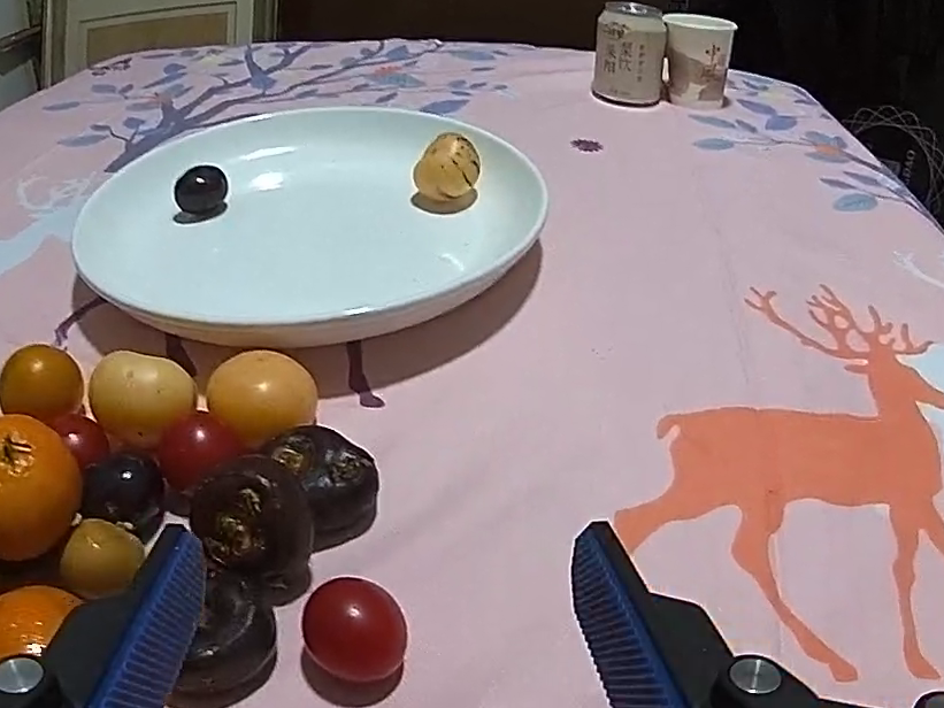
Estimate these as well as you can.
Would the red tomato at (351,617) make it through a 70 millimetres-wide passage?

Yep

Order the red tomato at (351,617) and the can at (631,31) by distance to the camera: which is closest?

The red tomato

